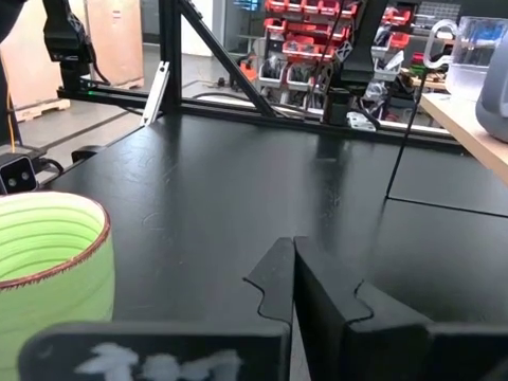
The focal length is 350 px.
Would the gripper still be short of the green mug after advancing 11 centimetres in the direction it points?
Answer:
Nope
Should the TCP slide left or right to align with the green mug?
Answer:
Left
Up or down, going by the wrist camera, to point the end effector at the green mug?
Answer:
Down
